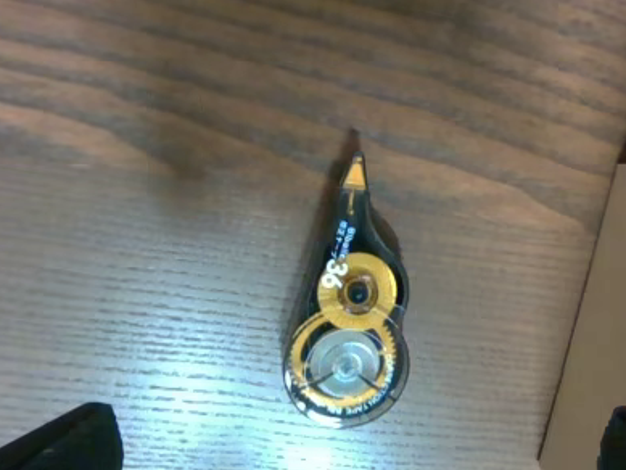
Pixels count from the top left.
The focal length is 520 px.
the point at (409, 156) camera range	19.3 cm
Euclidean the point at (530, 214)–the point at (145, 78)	15.0 cm
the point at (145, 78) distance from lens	18.2 cm
